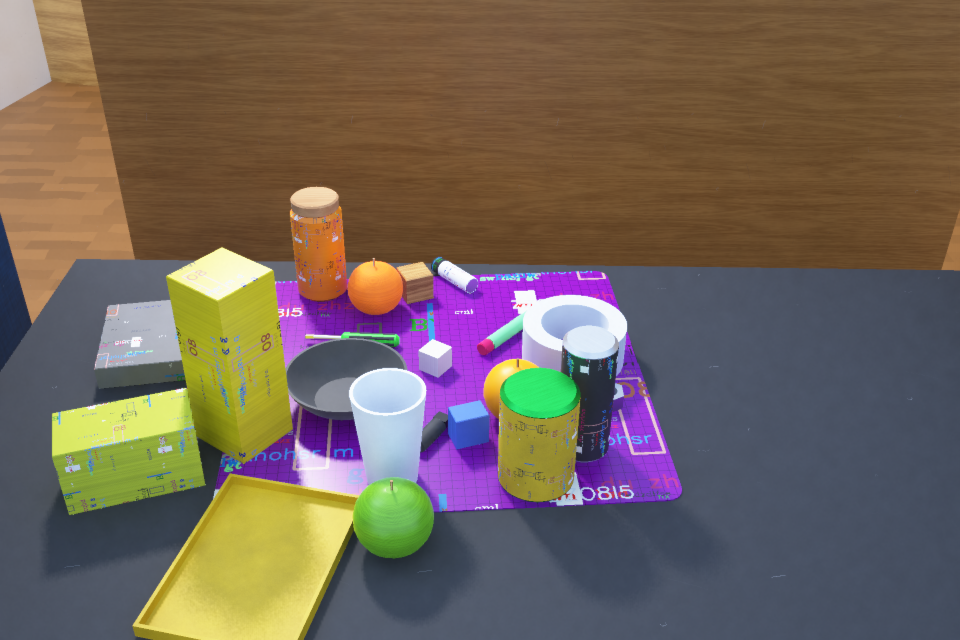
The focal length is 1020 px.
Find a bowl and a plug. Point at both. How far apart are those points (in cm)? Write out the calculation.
Bowl: at (335, 373), depth ≈ 111.7 cm
Plug: at (433, 430), depth ≈ 102.8 cm
Offset across the image ≈ 12.4 cm
Depth offset = 111.7 - 102.8 = 8.9 cm
Distance = sqrt(offset across the image^2 + depth offset^2) = sqrt(12.4^2 + 8.9^2) = 15.3 cm
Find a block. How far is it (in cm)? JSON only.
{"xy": [435, 358], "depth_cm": 111.3}
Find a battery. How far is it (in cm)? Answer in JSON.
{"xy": [454, 275], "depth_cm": 127.4}
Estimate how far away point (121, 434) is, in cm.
93.1
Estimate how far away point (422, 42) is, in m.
1.396
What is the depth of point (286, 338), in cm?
118.7
